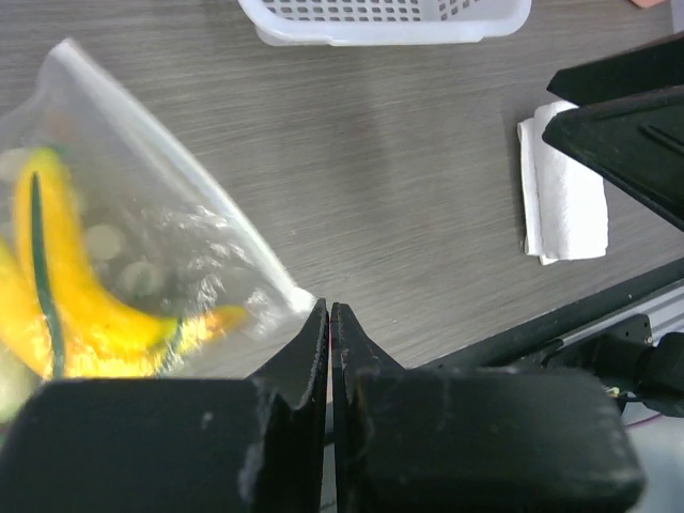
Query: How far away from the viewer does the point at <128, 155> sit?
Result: 0.345 m
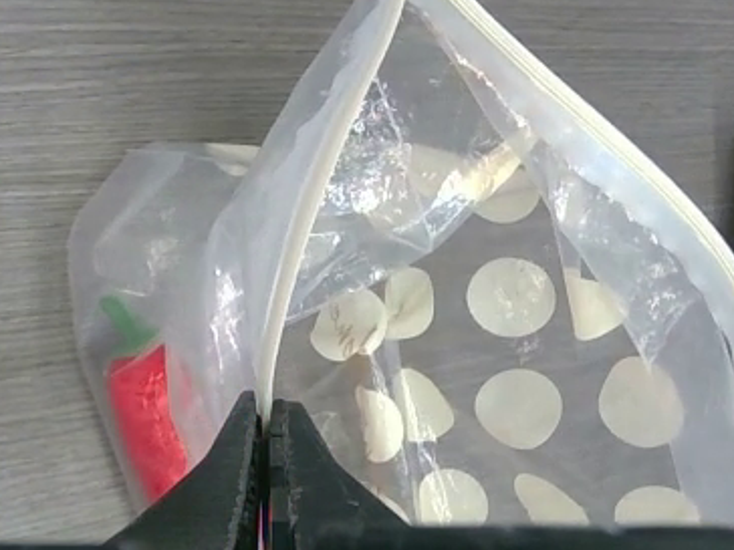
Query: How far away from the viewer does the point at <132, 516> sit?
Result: 0.286 m
